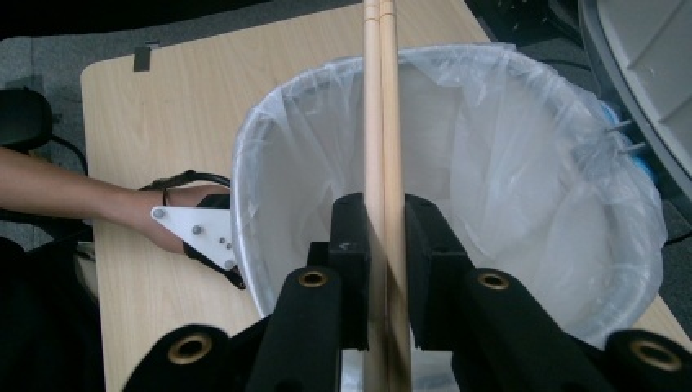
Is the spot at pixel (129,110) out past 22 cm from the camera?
Yes
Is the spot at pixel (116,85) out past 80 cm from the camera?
No
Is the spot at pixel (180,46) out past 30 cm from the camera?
Yes
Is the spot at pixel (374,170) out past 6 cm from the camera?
Yes
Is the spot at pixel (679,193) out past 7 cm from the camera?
Yes
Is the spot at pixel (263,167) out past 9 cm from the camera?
Yes
